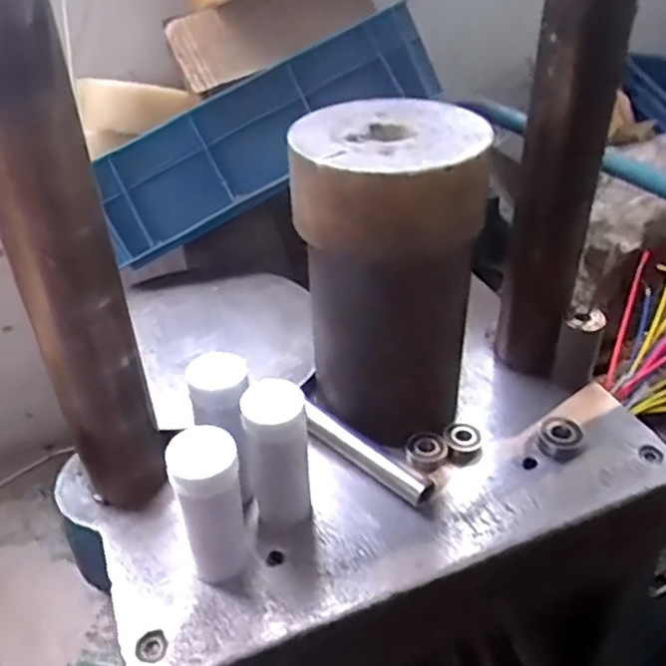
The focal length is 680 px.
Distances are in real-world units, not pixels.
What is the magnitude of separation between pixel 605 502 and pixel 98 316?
1.337 feet

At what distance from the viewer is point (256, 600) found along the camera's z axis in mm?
484

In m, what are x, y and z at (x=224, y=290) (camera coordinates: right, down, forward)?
(-0.122, -0.048, 0.767)

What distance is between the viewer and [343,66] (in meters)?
0.773

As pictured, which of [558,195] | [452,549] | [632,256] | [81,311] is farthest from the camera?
[632,256]

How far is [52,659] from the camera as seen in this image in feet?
2.982

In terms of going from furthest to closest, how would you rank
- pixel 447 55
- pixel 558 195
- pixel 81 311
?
pixel 447 55 > pixel 558 195 > pixel 81 311

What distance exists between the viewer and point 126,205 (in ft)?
2.460

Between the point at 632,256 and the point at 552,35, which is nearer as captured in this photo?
the point at 552,35

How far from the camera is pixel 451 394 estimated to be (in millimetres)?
606

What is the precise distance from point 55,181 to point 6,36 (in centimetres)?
8.3

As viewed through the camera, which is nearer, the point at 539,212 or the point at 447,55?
the point at 539,212

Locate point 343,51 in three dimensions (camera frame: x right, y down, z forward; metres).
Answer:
(0.012, -0.317, 0.769)

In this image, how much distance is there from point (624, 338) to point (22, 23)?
0.699 meters

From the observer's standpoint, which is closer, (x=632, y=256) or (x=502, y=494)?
(x=502, y=494)

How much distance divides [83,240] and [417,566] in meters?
0.325

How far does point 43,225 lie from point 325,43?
46.6 cm

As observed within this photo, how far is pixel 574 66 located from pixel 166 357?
1.451 feet

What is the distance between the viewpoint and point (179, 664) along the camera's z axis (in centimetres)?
44.5

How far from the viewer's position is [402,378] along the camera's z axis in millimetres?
559

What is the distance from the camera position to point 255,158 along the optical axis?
0.769 metres

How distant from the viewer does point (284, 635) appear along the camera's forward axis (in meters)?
0.458

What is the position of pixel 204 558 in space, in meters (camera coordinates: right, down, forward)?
(-0.089, 0.157, 0.475)
